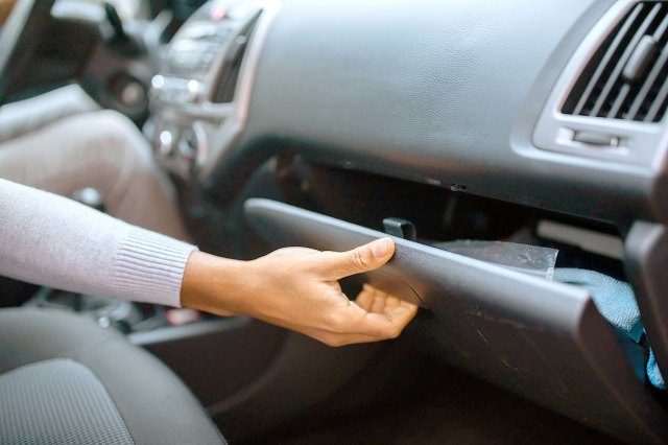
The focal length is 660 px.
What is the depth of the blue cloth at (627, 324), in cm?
57.5
